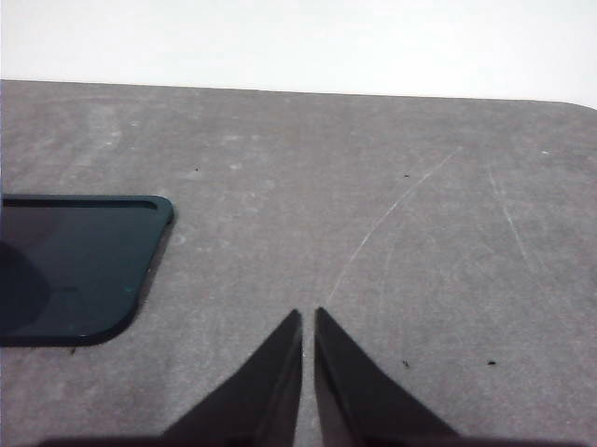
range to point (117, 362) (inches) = 9.6
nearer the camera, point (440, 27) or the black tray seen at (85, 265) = black tray seen at (85, 265)
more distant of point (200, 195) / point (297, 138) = point (297, 138)
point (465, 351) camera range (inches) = 10.4
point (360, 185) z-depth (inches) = 17.2
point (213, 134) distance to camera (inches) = 20.8
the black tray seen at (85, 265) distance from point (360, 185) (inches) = 10.3
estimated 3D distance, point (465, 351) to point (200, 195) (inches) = 10.6
